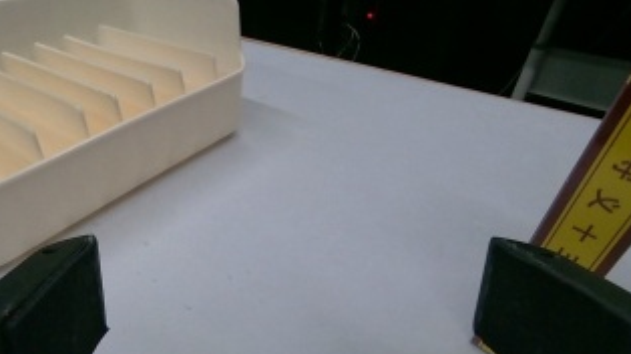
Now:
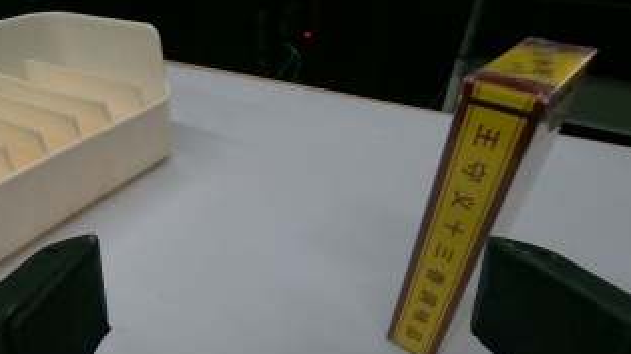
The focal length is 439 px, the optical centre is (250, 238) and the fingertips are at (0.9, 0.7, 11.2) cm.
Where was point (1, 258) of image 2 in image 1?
[69, 224]
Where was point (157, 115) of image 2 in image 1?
[230, 89]
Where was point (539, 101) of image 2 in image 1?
out of view
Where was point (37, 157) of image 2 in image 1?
[110, 125]
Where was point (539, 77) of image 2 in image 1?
out of view
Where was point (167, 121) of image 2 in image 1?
[239, 96]
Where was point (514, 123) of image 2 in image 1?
out of view
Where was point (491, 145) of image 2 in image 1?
out of view
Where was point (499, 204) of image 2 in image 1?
out of view
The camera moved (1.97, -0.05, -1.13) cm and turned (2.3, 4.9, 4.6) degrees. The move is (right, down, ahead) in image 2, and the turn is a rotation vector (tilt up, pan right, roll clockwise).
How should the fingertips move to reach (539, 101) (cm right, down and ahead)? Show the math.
In image 1: out of view, so can't triangulate
Depth: about 12.0 cm
Right of the camera = (x - centre x) * depth / focal length = (539 - 250) * 12.0 / 439 = 7.9 cm
Down from the camera = (y - centre y) * depth / focal length = (101 - 238) * 12.0 / 439 = -3.7 cm
Offset = (right, down, depth) - fingertips = (7.9, -3.7, 12.0) - (0.9, 0.7, 11.2) = (7.0, -4.4, 0.8) cm
Between the fingers? no
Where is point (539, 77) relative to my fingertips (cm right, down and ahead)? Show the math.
In image 1: out of view, so can't triangulate
Depth: about 13.0 cm
Right of the camera = (x - centre x) * depth / focal length = (539 - 250) * 13.0 / 439 = 8.6 cm
Down from the camera = (y - centre y) * depth / focal length = (77 - 238) * 13.0 / 439 = -4.8 cm
Offset = (right, down, depth) - fingertips = (8.6, -4.8, 13.0) - (0.9, 0.7, 11.2) = (7.7, -5.5, 1.8) cm
Between the fingers? no
